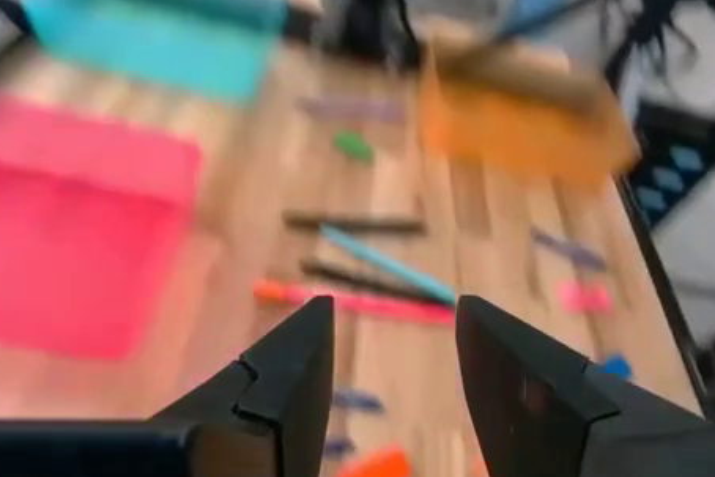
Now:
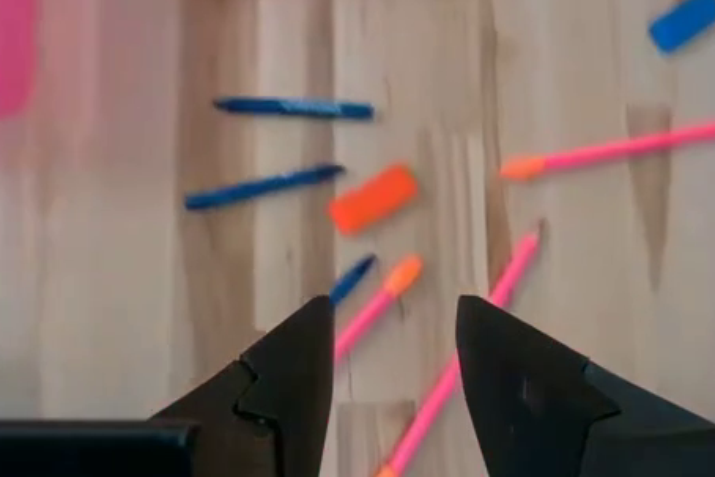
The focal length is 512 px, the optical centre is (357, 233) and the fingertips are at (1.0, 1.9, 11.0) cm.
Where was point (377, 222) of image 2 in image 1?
out of view
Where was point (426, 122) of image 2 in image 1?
[419, 419]
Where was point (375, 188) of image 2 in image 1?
[378, 464]
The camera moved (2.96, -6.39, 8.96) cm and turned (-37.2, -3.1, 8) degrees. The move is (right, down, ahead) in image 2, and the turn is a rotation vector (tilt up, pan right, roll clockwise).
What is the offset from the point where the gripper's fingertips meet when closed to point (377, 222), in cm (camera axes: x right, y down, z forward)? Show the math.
In image 1: out of view, so can't triangulate
Depth ≈ 29.1 cm
Right of the camera = (x − centre x) × depth ÷ focal length = (377 − 357) × 29.1 ÷ 512 = 1.1 cm
Down from the camera = (y − centre y) × depth ÷ focal length = (222 − 233) × 29.1 ÷ 512 = -0.6 cm
From the fingertips = (right, down, depth) − fingertips = (1.1, -0.6, 29.1) − (1.0, 1.9, 11.0) = (0.1, -2.5, 18.1) cm
Between the fingers? no
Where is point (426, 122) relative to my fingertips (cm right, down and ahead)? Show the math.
In image 1: (419, 419)
Lens distortion: small
Corrected for the turn = (419, 419) rotated by (37.2, 3.1, -8) degrees = (449, 63)
Disparity in y = 63 − 122 = -59 px
Pixels from centre = 63 − 233 = -170 px
Depth = (focal length × move down − pixels from centre × move ahead) ÷ disparity = (512 × (-6.39) − (-170) × 8.96) ÷ (-59) = (-3271.68 − (-1523.2)) ÷ (-59) = -1748.48 ÷ (-59) = 29.6 cm
Right of the camera = (x − centre x) × depth ÷ focal length = (426 − 357) × 29.6 ÷ 512 = 4.0 cm
Down from the camera = (y − centre y) × depth ÷ focal length = (122 − 233) × 29.6 ÷ 512 = -6.4 cm
From the fingertips = (right, down, depth) − fingertips = (4.0, -6.4, 29.6) − (1.0, 1.9, 11.0) = (3.0, -8.3, 18.6) cm
Between the fingers? no
